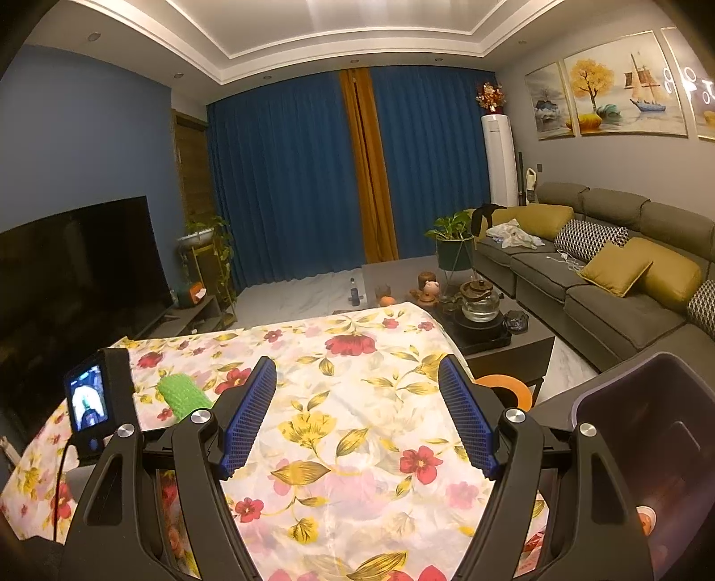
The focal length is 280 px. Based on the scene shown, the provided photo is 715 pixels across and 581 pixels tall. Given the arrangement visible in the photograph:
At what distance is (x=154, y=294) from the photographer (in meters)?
1.487

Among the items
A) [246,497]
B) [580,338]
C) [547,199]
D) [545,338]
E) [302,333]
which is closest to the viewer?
[246,497]

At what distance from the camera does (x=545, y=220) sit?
1.943 meters

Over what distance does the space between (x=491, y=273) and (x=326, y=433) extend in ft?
7.573

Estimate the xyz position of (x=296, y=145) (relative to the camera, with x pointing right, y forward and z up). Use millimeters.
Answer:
(-666, 2740, 1656)

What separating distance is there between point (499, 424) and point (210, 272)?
2.335 m

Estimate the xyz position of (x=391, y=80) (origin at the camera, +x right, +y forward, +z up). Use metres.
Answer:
(0.414, 2.490, 2.461)

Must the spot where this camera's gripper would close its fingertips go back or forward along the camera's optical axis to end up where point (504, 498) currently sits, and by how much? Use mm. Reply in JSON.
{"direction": "back", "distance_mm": 85}

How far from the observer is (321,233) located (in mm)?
3100

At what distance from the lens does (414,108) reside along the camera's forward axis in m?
2.622

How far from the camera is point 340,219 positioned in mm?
3061

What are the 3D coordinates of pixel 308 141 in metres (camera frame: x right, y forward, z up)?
(-0.524, 2.737, 1.692)

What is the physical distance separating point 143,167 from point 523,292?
2999mm

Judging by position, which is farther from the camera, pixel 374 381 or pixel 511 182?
pixel 511 182

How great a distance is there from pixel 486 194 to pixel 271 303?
2772mm

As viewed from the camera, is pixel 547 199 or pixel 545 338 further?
pixel 547 199

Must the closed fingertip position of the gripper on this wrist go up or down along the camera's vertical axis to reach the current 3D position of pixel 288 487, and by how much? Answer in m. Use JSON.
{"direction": "down", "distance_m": 0.144}

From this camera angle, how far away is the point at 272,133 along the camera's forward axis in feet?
8.767

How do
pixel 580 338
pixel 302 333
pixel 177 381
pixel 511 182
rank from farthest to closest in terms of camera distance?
pixel 511 182, pixel 580 338, pixel 302 333, pixel 177 381

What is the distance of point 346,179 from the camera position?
2.909 meters

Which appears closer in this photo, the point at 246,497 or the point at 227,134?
the point at 246,497

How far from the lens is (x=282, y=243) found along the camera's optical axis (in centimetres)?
310.7

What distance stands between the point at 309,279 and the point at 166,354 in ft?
8.888

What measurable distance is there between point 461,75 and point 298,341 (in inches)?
144.38

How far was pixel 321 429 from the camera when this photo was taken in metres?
0.274

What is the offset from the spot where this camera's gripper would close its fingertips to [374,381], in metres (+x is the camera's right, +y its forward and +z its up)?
(0.024, 0.212, -0.076)

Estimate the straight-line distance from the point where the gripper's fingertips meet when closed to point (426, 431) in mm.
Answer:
173
